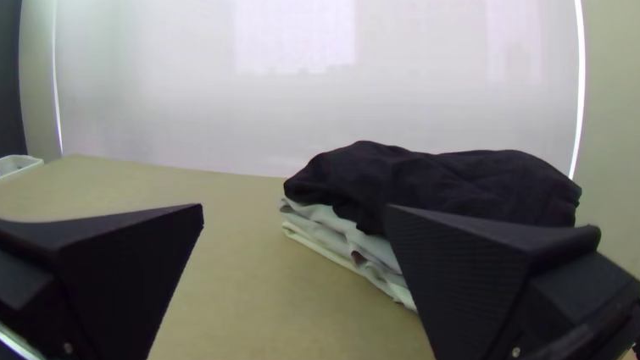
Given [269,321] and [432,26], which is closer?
[269,321]

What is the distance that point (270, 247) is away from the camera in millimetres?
356

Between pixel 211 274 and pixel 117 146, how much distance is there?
80.6cm

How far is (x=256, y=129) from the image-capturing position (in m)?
0.706

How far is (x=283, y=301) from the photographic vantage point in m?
0.268

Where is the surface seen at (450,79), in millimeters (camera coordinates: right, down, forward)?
(301, -217, 585)

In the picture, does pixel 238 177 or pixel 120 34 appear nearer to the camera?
pixel 238 177

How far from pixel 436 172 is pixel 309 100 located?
46.4 centimetres

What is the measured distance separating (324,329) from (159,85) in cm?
78.0

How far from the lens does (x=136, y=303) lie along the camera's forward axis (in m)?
0.063

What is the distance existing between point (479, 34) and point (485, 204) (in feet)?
1.780

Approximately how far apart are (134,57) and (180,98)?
9.23 inches

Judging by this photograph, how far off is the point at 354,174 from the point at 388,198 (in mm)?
57

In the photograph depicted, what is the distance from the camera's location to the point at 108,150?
33.08 inches

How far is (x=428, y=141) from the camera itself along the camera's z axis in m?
0.641

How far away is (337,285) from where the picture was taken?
0.292 metres

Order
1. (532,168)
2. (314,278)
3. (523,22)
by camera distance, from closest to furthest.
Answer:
(532,168) → (314,278) → (523,22)

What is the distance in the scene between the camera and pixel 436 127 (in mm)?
627

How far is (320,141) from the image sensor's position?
68.8 centimetres

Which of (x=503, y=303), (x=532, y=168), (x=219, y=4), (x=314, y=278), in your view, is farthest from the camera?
(x=219, y=4)

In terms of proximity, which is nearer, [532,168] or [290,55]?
[532,168]

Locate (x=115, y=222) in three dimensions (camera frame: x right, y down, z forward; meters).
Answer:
(-0.051, 0.013, 0.061)

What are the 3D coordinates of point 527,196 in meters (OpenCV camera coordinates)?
(0.161, 0.019, 0.184)
